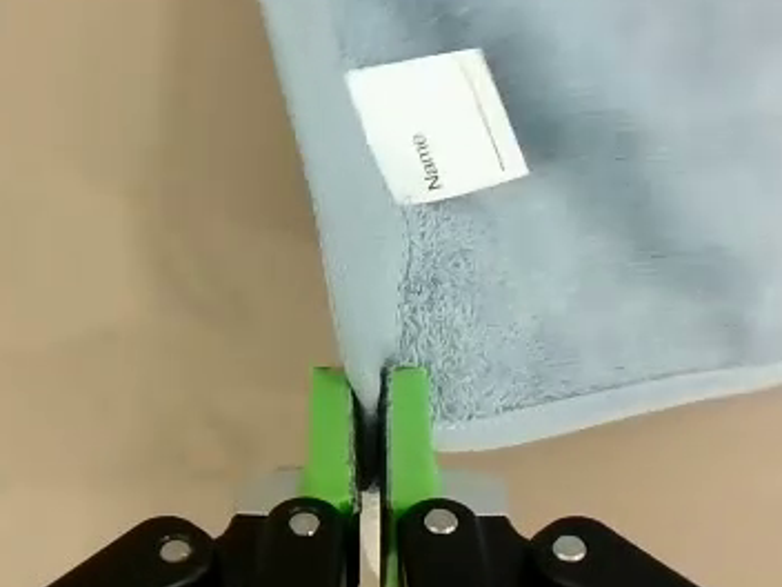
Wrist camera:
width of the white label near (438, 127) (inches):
1.3
